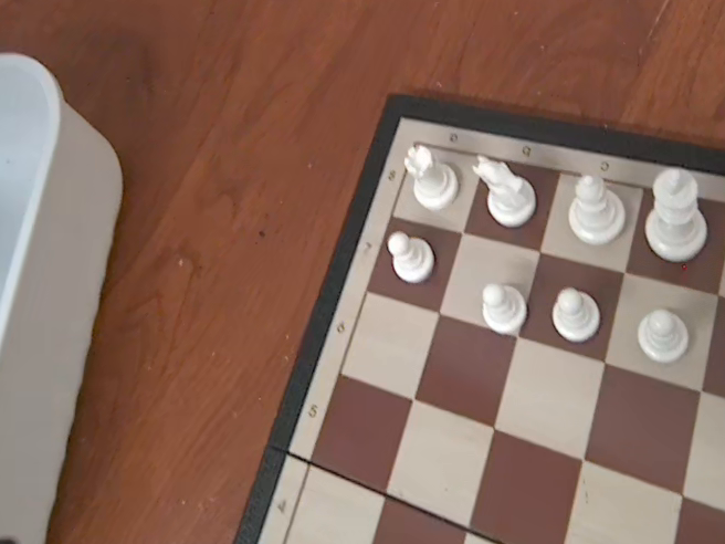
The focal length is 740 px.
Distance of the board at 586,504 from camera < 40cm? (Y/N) Y.
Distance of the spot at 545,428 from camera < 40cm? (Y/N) Y.
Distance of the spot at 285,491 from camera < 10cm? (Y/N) N.
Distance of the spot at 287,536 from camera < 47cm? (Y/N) Y.
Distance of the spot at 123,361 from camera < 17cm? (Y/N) N.
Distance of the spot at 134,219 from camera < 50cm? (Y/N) Y.
